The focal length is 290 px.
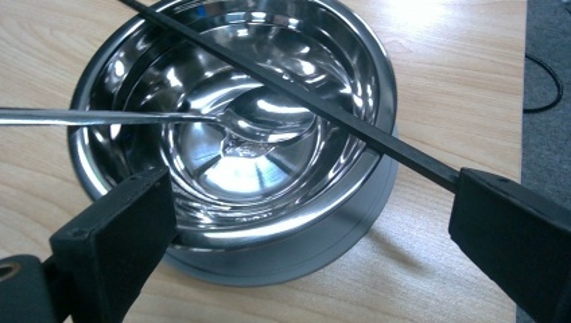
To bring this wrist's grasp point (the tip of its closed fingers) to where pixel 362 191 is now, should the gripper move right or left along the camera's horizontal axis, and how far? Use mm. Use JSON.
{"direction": "right", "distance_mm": 30}

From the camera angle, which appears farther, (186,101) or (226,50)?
(186,101)

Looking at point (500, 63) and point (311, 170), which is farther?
point (500, 63)

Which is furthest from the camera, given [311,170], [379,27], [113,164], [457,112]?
[379,27]

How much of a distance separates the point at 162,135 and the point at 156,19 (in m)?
0.057

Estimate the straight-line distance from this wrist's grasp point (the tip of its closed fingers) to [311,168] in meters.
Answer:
0.033

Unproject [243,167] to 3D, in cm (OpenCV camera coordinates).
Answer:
(-2.2, 0.3, 15.6)

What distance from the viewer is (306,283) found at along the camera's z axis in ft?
0.441

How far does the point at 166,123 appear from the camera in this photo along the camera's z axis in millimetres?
141

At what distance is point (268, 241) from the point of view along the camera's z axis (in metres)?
0.096

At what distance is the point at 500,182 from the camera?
0.076 metres

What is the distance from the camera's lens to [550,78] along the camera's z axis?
92.6cm

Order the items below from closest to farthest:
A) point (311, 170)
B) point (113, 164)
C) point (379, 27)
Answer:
point (113, 164) < point (311, 170) < point (379, 27)

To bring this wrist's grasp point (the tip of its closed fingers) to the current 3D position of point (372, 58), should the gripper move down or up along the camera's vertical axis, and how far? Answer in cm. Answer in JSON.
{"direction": "up", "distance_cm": 5.1}

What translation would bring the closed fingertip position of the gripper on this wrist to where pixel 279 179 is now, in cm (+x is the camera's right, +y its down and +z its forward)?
(-1.2, 0.3, 3.9)

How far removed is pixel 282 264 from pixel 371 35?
0.364 ft

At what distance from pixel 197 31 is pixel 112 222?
0.418ft

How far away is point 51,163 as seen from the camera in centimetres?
17.0

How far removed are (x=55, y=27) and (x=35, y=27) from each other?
0.016 m

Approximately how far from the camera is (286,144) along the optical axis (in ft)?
0.514

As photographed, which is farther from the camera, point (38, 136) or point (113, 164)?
point (38, 136)

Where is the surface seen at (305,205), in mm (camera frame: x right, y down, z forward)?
(7, 15, 100)

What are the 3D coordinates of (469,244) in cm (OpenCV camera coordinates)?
(5.3, 2.4, 8.3)

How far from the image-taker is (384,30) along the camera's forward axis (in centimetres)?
19.9

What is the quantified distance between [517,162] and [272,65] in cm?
14.1

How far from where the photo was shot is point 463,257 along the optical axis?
135mm

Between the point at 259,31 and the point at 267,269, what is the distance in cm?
12.4
